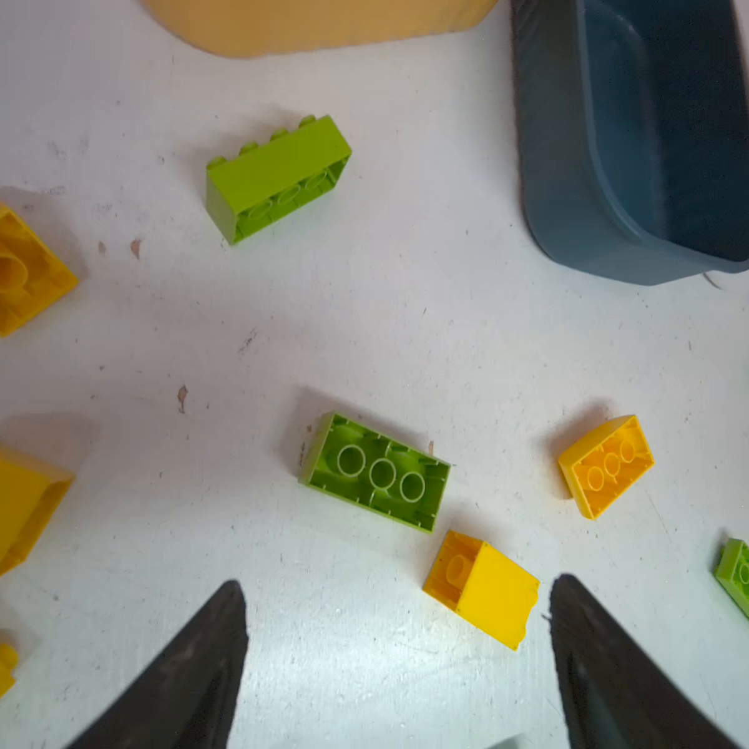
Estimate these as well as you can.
Which side edge, left or right, could the teal-blue container at (636, 141) reach with the shorter sideways trip?
Answer:
right
If arms enter from the left and right edges of the photo and the nearer arm always does the grasp, should the right arm take the teal-blue container at (636, 141)?
Answer:
yes
In a per-half count of items, which half's total, left or right, does the yellow container at (225, 27) not add to?
Answer:
right
